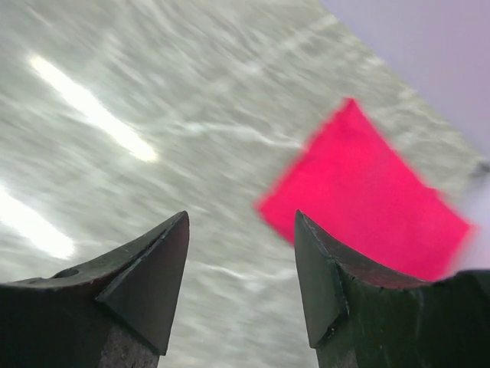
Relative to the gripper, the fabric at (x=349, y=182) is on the right.
